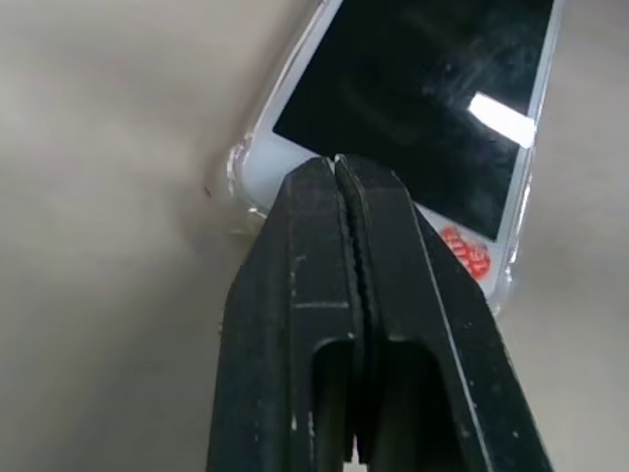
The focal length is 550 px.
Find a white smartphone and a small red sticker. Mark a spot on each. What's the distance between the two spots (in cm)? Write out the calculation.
White smartphone: at (416, 70), depth ≈ 12.4 cm
Small red sticker: at (481, 261), depth ≈ 10.7 cm
Offset across the image ≈ 4.1 cm
Depth offset = 12.4 - 10.7 = 1.7 cm
Straight-line distance = √(offset across the image² + depth offset²) = √(4.1² + 1.7²) = 4.4 cm
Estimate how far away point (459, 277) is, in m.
0.065
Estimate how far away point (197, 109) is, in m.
0.114
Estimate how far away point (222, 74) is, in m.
0.120
